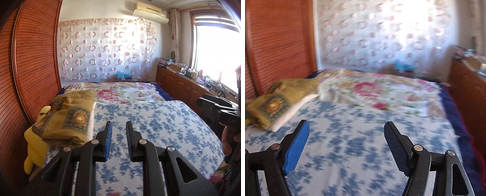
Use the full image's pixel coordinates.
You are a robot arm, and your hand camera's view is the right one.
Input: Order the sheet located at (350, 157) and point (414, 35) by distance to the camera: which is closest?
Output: The sheet located at (350, 157).
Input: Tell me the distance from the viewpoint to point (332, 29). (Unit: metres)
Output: 1.882m.
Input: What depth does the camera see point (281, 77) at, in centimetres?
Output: 87.8cm.
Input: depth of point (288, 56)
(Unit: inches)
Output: 36.1in.
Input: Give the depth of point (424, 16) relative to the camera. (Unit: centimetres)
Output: 148.0cm.
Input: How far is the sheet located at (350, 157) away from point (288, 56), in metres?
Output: 1.053m.
